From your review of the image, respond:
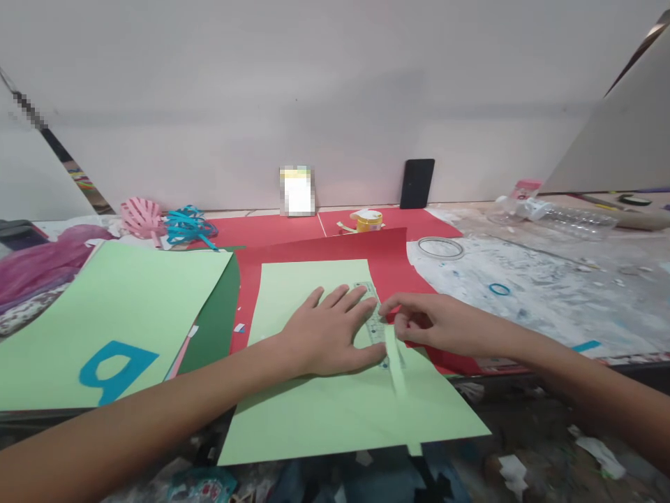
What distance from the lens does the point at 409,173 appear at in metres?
0.579

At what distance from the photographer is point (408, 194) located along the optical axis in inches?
23.86

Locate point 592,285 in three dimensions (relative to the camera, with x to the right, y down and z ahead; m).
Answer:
(0.407, 0.071, 0.376)

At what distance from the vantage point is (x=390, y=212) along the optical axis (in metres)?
0.621

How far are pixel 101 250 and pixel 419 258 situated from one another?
22.30 inches

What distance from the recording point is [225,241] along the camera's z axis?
48.1 cm

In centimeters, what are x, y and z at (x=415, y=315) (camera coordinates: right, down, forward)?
(10.1, 10.8, 28.7)

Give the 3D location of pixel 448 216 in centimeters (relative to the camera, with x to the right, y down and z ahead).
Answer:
(29.4, -12.2, 59.4)

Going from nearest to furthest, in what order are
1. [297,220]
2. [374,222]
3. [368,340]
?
1. [368,340]
2. [374,222]
3. [297,220]

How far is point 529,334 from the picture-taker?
0.199 m

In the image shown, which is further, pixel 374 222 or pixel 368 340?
pixel 374 222

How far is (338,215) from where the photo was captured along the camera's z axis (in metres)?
0.589

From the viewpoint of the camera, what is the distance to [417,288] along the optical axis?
358 mm

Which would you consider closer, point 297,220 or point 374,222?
point 374,222

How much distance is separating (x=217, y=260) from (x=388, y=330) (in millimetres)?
331

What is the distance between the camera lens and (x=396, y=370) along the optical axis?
0.196 m

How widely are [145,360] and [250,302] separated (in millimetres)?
138

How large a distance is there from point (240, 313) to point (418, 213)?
53.5cm

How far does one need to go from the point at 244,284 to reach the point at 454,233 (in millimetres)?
459

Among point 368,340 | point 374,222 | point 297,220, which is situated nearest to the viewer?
point 368,340

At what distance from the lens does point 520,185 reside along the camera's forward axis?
49.1 centimetres

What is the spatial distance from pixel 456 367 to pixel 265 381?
20.2cm
